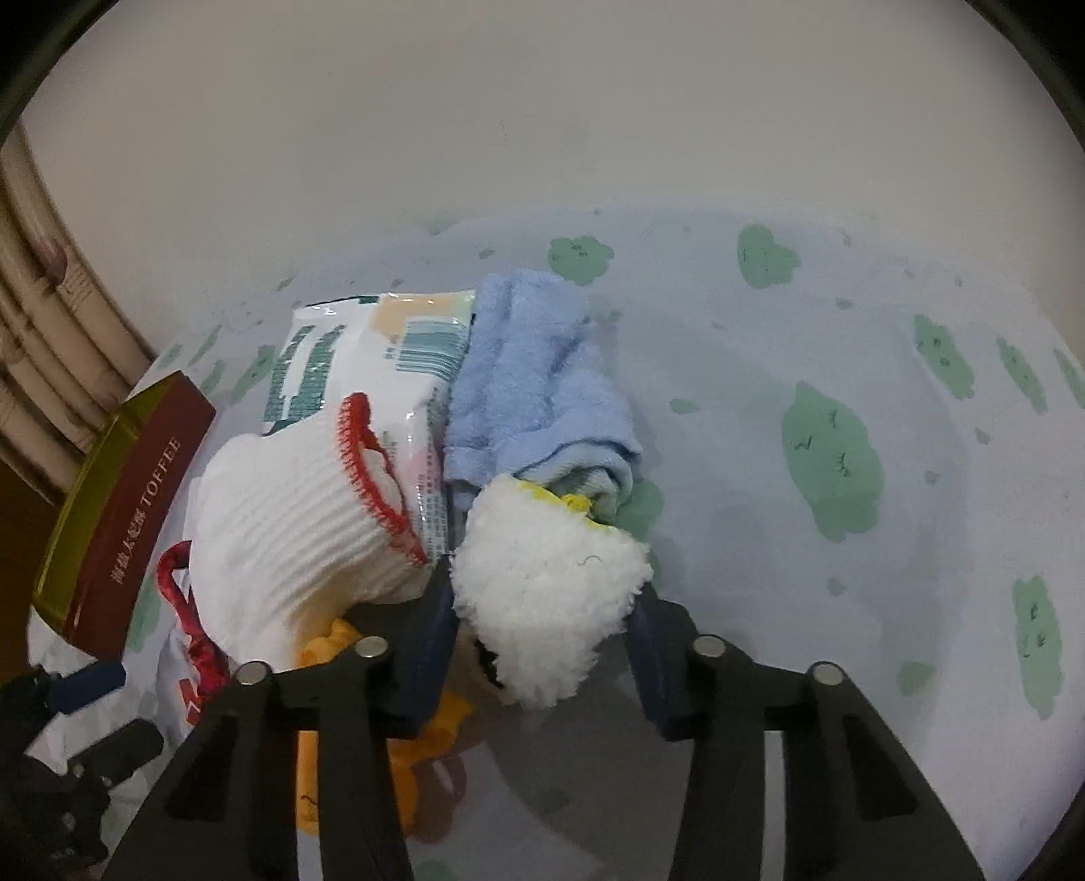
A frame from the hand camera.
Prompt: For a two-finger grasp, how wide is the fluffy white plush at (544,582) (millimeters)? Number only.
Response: 42

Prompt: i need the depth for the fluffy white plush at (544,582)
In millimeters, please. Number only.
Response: 94

